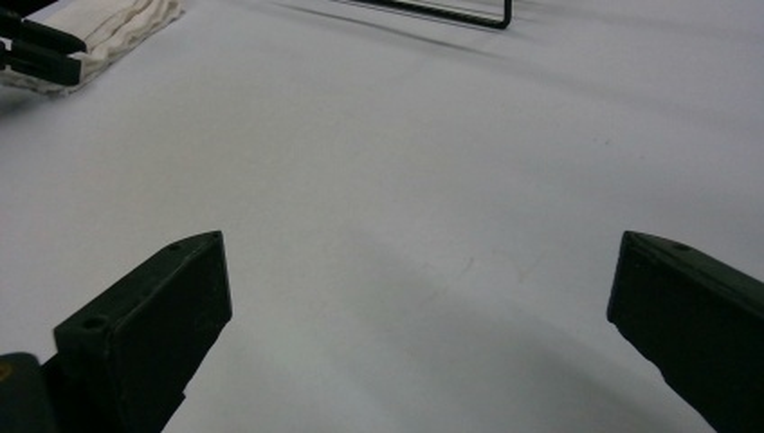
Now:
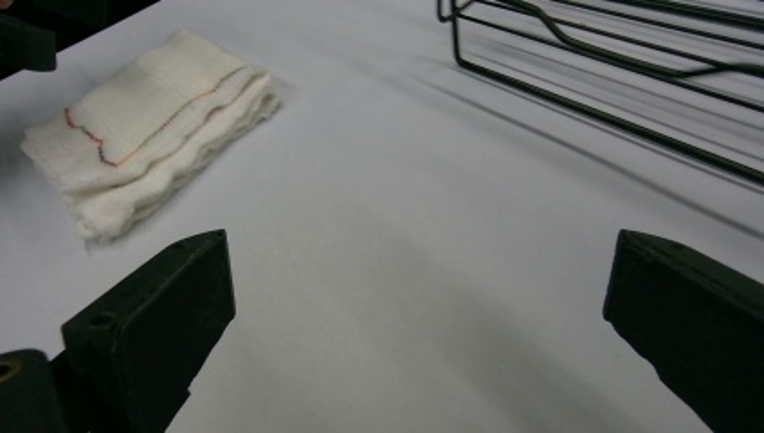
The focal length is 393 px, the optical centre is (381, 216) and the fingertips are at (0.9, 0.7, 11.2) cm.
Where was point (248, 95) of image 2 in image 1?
[156, 2]
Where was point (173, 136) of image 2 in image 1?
[103, 32]
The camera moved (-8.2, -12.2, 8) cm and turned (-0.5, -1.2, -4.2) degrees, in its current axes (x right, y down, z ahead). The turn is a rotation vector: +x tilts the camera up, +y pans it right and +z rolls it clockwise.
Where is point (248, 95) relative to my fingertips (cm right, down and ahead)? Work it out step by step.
Same point in image 1: (156, 2)
Lens distortion: small
Without the rotation = (156, 2) rotated by (0.5, 1.2, 4.2) degrees = (182, -16)
Parallax in y = -16 - 95 = -111 px
Pixels from centre = -16 - 216 = -232 px
Depth = (focal length × move down - pixels from centre × move ahead) / parallax = (393 × (-12.2) - (-232) × 8) / (-111) = (-4794.6 - (-1856)) / (-111) = -2938.6 / (-111) = 26.5 cm
Right of the camera = (x - centre x) × depth / focal length = (248 - 381) × 26.5 / 393 = -9.0 cm
Down from the camera = (y - centre y) × depth / focal length = (95 - 216) × 26.5 / 393 = -8.2 cm
Offset = (right, down, depth) - fingertips = (-9.0, -8.2, 26.5) - (0.9, 0.7, 11.2) = (-9.9, -8.9, 15.3) cm
Is that point where the fingertips would close? no
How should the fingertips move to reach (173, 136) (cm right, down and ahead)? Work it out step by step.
Same point in image 1: (103, 32)
Lens distortion: small
Without the rotation = (103, 32) rotated by (0.5, 1.2, 4.2) degrees = (128, 11)
Parallax in y = 11 - 136 = -125 px
Pixels from centre = 11 - 216 = -205 px
Depth = (focal length × move down - pixels from centre × move ahead) / parallax = (393 × (-12.2) - (-205) × 8) / (-125) = (-4794.6 - (-1640)) / (-125) = -3154.6 / (-125) = 25.2 cm
Right of the camera = (x - centre x) × depth / focal length = (173 - 381) × 25.2 / 393 = -13.3 cm
Down from the camera = (y - centre y) × depth / focal length = (136 - 216) × 25.2 / 393 = -5.1 cm
Offset = (right, down, depth) - fingertips = (-13.3, -5.1, 25.2) - (0.9, 0.7, 11.2) = (-14.2, -5.8, 14.0) cm
Is that point where the fingertips would close? no
